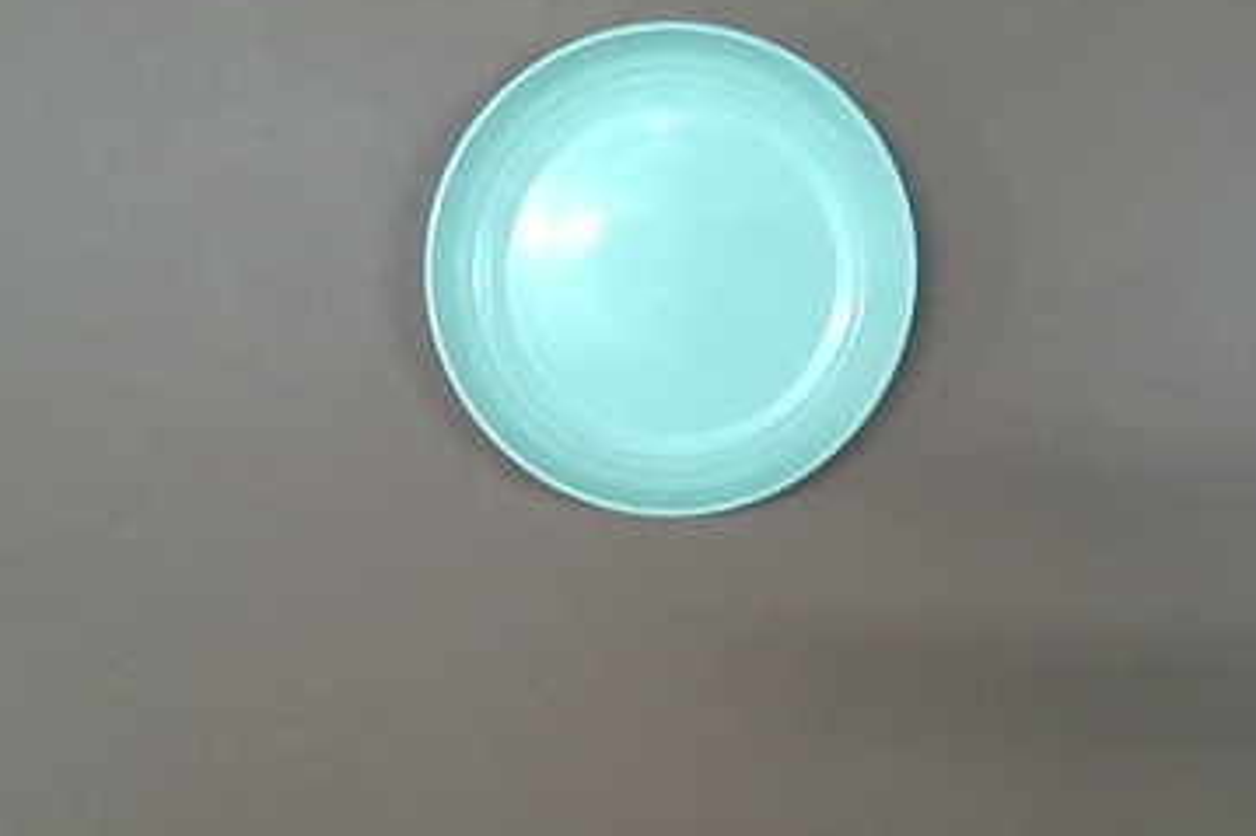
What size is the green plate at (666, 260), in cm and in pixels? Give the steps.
Actual size ≈ 19.9 cm
Edge pixels: (671, 26), (671, 515)
Apparent size = 515 − 26 = 489 px
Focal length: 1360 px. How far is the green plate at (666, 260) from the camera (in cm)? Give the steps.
Depth = focal length × actual size ÷ apparent size = 1360 × 19.9 ÷ 489 = 55.3 cm
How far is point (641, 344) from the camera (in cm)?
57.4
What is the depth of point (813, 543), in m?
0.586
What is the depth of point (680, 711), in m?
0.595
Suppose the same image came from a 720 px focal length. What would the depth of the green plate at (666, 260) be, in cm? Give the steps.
Depth = focal length × actual size ÷ apparent size = 720 × 19.9 ÷ 489 = 29.3 cm
